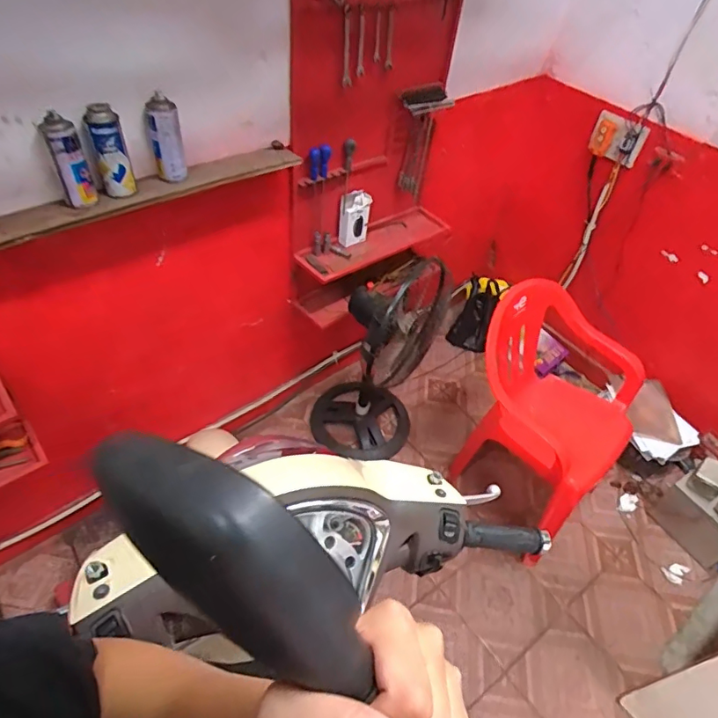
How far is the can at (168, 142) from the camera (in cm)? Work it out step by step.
Opposite edges: (156, 90), (172, 183)
Physical size ≈ 20.0 cm
Size in the image = √((172 - 156)² + (183 - 90)²) = 94 px
Focal length ≈ 500 px
Depth = focal length × physical size / size in the image = 500 × 20.0 / 94 = 106.4 cm
